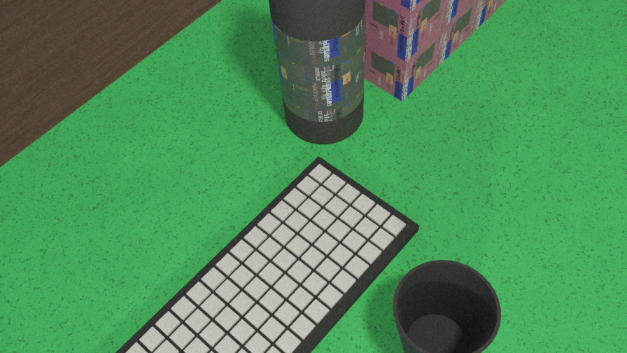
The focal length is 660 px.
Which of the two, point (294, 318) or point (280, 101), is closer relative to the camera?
point (294, 318)

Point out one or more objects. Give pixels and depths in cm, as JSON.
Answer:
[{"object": "cup", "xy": [446, 309], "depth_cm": 58.8}]

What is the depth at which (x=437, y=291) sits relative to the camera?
1.870 ft

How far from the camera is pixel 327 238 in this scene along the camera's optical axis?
632 millimetres

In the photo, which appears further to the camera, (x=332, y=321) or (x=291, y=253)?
(x=291, y=253)

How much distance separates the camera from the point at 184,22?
1.974 metres

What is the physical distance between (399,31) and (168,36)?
140.9cm

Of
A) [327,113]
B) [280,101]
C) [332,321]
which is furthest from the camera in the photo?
[280,101]

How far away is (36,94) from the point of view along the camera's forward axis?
184.6 cm

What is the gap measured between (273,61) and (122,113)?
0.185 m

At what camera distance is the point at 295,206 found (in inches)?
25.72

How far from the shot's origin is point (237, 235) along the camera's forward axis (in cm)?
64.2

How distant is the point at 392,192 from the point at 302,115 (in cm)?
12.1

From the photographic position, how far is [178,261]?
0.646 meters

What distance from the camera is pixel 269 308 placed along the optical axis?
1.954 feet

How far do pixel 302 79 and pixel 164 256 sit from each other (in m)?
0.220

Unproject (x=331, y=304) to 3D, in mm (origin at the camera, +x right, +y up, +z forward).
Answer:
(16, -115, 595)

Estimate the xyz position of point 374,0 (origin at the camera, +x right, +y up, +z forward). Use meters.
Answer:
(0.060, 0.175, 0.655)
